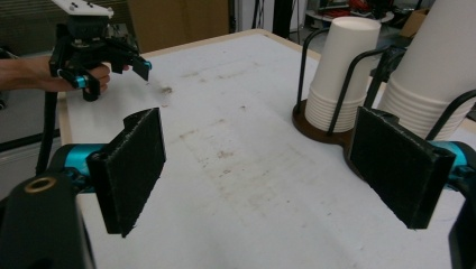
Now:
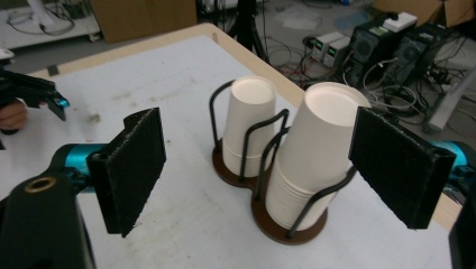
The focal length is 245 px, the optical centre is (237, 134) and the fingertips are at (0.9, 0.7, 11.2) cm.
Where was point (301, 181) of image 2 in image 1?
[433, 90]
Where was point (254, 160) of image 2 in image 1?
[350, 107]
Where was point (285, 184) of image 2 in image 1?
[409, 100]
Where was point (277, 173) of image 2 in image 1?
[397, 91]
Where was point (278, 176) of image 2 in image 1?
[399, 94]
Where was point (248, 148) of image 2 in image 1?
[348, 89]
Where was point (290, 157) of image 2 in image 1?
[415, 67]
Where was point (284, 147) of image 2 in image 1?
[407, 59]
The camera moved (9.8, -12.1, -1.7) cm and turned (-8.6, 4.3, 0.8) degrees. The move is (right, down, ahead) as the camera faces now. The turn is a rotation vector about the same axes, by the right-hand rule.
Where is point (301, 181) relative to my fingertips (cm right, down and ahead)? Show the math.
In image 1: (433, 90)
Lens distortion: small
Corrected for the turn = (433, 90) rotated by (8.6, -4.3, -0.8) degrees = (410, 52)
Shift in y = 52 − 181 = -129 px
Pixels from centre = 52 − 134 = -82 px
Depth = (focal length × move down − pixels from centre × move ahead) ÷ shift = (245 × (-12.1) − (-82) × (-1.7)) ÷ (-129) = (-2964.5 − 139.4) ÷ (-129) = -3103.9 ÷ (-129) = 24.1 cm
Right of the camera = (x − centre x) × depth ÷ focal length = (301 − 237) × 24.1 ÷ 245 = 6.3 cm
Down from the camera = (y − centre y) × depth ÷ focal length = (181 − 134) × 24.1 ÷ 245 = 4.6 cm
Offset = (right, down, depth) − fingertips = (6.3, 4.6, 24.1) − (0.9, 0.7, 11.2) = (5.4, 3.9, 12.9) cm
If I closed now, would that point be between the fingertips? no
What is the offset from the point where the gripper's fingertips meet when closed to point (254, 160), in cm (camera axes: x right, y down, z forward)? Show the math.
In image 1: (350, 107)
Lens distortion: small
Corrected for the turn = (350, 107) rotated by (8.6, -4.3, -0.8) degrees = (331, 69)
Shift in y = 69 − 160 = -91 px
Pixels from centre = 69 − 134 = -65 px
Depth = (focal length × move down − pixels from centre × move ahead) ÷ shift = (245 × (-12.1) − (-65) × (-1.7)) ÷ (-91) = (-2964.5 − 110.5) ÷ (-91) = -3075 ÷ (-91) = 33.8 cm
Right of the camera = (x − centre x) × depth ÷ focal length = (254 − 237) × 33.8 ÷ 245 = 2.3 cm
Down from the camera = (y − centre y) × depth ÷ focal length = (160 − 134) × 33.8 ÷ 245 = 3.6 cm
Offset = (right, down, depth) − fingertips = (2.3, 3.6, 33.8) − (0.9, 0.7, 11.2) = (1.4, 2.9, 22.6) cm
If I closed now, would that point be between the fingertips? no
